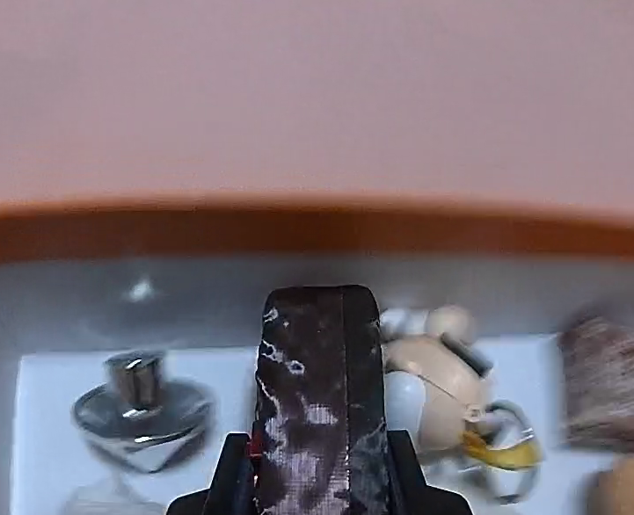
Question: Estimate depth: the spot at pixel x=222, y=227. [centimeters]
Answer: roughly 12.0cm

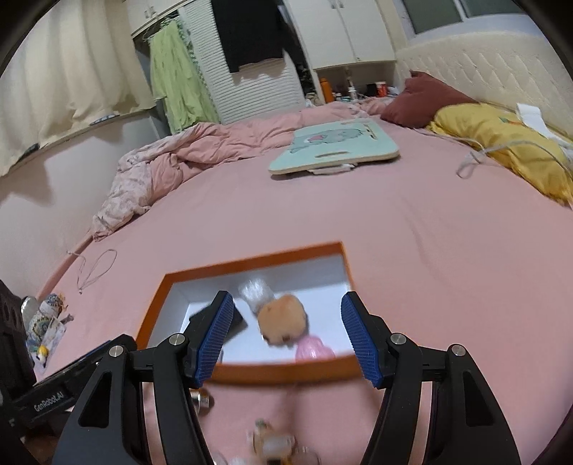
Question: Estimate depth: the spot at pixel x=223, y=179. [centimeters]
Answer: roughly 81.5cm

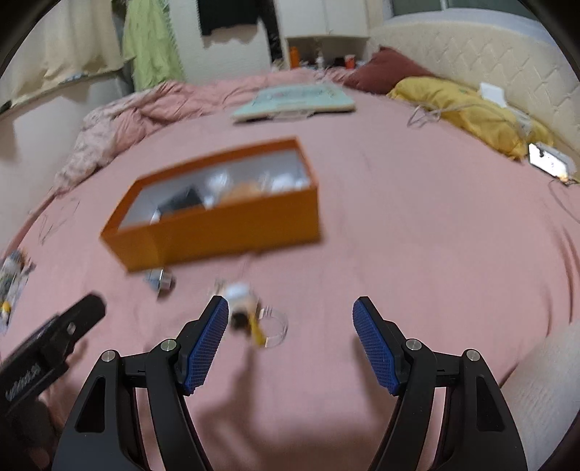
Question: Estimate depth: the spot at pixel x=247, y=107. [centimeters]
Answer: roughly 64.8cm

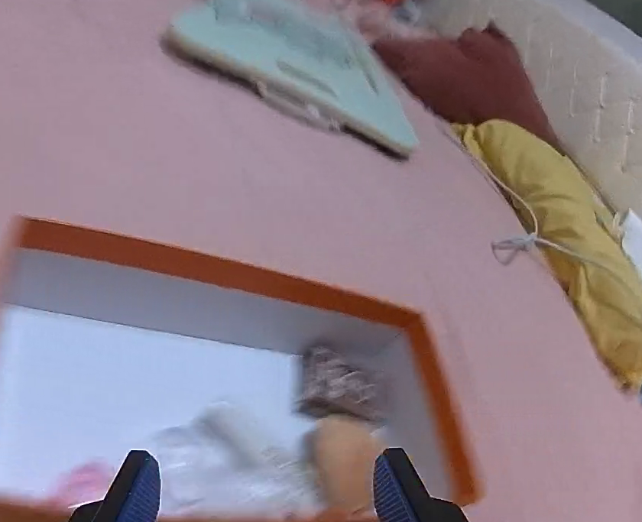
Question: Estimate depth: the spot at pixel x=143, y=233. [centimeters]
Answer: roughly 28.6cm

